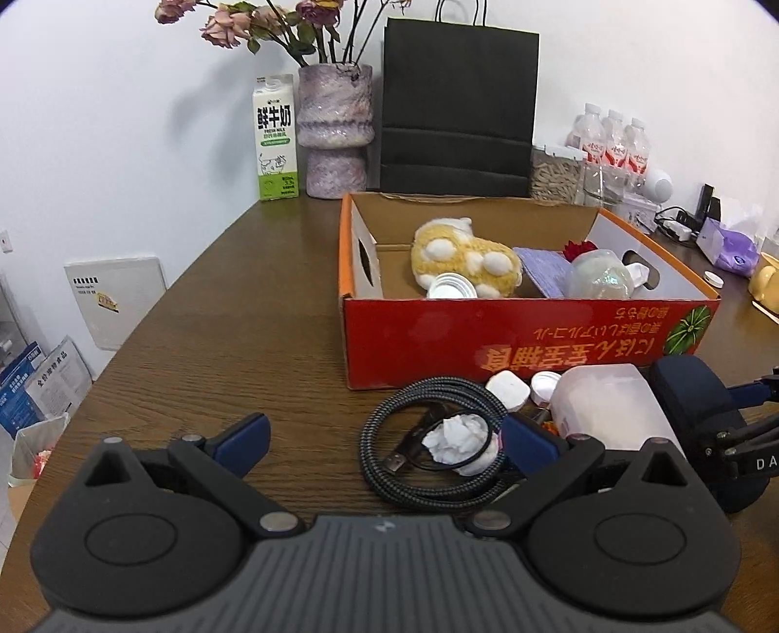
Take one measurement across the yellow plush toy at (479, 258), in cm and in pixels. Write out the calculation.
Real size ≈ 10.0 cm
Endpoints: (410, 249), (521, 264)
Size in pixels = √((521 − 410)² + (264 − 249)²) = 112 px
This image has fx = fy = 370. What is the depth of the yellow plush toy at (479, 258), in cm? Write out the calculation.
Depth = focal length × real size ÷ size in pixels = 370 × 10.0 ÷ 112 = 33.0 cm
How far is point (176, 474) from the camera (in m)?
0.079
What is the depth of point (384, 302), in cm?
19.4
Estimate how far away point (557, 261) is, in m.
0.348
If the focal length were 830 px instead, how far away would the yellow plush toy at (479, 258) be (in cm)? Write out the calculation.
Depth = focal length × real size ÷ size in pixels = 830 × 10.0 ÷ 112 = 74.1 cm
